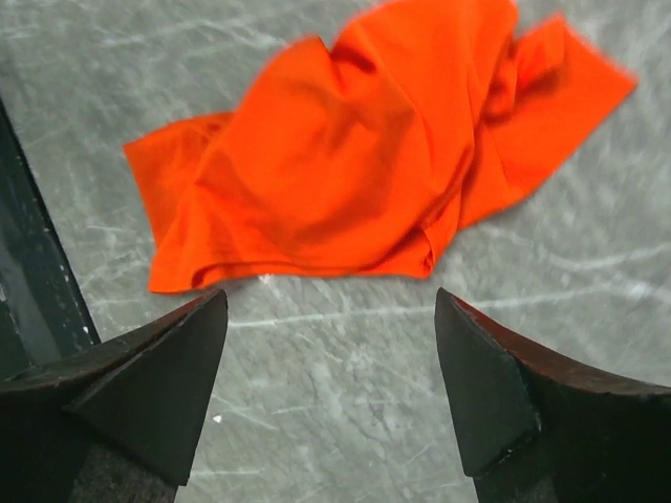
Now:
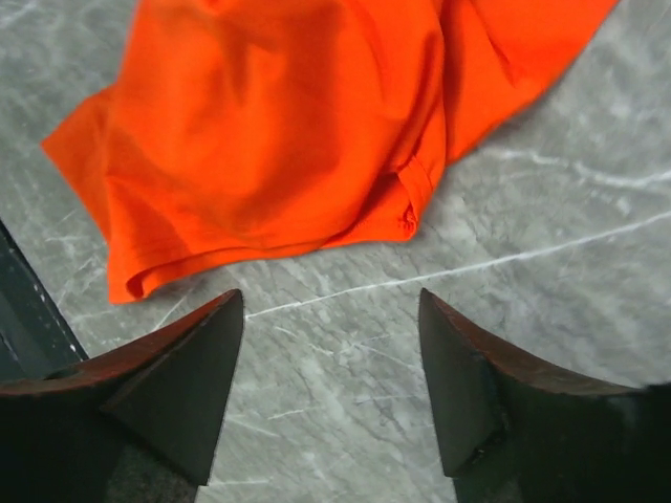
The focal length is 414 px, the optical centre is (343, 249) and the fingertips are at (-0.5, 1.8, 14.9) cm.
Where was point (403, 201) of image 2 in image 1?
[425, 249]
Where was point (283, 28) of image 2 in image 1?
[382, 119]
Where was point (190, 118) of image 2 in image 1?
[286, 158]
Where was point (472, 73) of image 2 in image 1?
[483, 176]
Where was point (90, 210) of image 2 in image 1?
[148, 209]
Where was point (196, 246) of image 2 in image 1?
[248, 255]
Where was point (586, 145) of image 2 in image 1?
[547, 235]
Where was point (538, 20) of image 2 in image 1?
[527, 152]
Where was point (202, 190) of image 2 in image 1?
[278, 211]
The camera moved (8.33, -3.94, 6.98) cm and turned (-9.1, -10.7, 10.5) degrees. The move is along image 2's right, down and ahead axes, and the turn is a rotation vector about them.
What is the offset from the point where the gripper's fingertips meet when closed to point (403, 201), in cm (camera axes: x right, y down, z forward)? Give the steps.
In image 1: (425, 249)
Lens distortion: small
Without the rotation = (425, 249) rotated by (9.1, 10.7, -10.5) degrees = (503, 157)
Disparity in x = 503 − 403 = 100 px
Pixels from centre = 503 − 343 = 160 px
Depth = (focal length × move right − pixels from centre × move ahead) ÷ disparity = (414 × 8.33 − 160 × 6.98) ÷ 100 = (3448.62 − 1116.8) ÷ 100 = 2331.82 ÷ 100 = 23.3 cm
Right of the camera = (x − centre x) × depth ÷ focal length = (403 − 343) × 23.3 ÷ 414 = 3.4 cm
Down from the camera = (y − centre y) × depth ÷ focal length = (201 − 249) × 23.3 ÷ 414 = -2.7 cm
From the fingertips = (right, down, depth) − fingertips = (3.4, -2.7, 23.3) − (-0.5, 1.8, 14.9) = (3.9, -4.5, 8.4) cm
Between the fingers? no
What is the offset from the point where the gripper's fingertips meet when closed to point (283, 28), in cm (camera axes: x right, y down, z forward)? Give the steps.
In image 1: (382, 119)
Lens distortion: small
Without the rotation = (382, 119) rotated by (9.1, 10.7, -10.5) degrees = (434, 24)
Disparity in x = 434 − 283 = 151 px
Pixels from centre = 434 − 343 = 91 px
Depth = (focal length × move right − pixels from centre × move ahead) ÷ disparity = (414 × 8.33 − 91 × 6.98) ÷ 151 = (3448.62 − 635.18) ÷ 151 = 2813.44 ÷ 151 = 18.6 cm
Right of the camera = (x − centre x) × depth ÷ focal length = (283 − 343) × 18.6 ÷ 414 = -2.7 cm
Down from the camera = (y − centre y) × depth ÷ focal length = (28 − 249) × 18.6 ÷ 414 = -9.9 cm
From the fingertips = (right, down, depth) − fingertips = (-2.7, -9.9, 18.6) − (-0.5, 1.8, 14.9) = (-2.2, -11.7, 3.7) cm
Between the fingers? no
